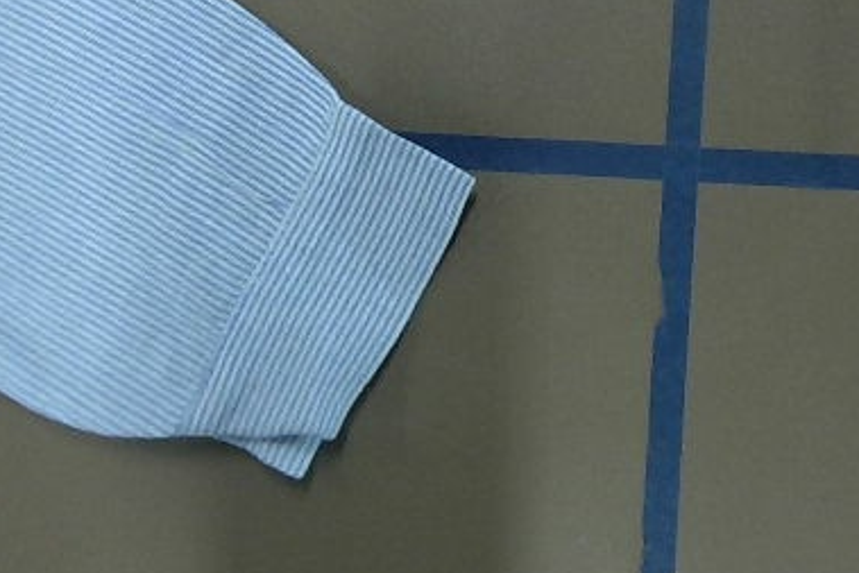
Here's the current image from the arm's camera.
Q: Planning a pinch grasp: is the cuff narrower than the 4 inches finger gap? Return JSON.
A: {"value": true}
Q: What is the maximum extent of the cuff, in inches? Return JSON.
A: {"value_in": 3.9}
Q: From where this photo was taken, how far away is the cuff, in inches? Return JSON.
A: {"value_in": 11.7}
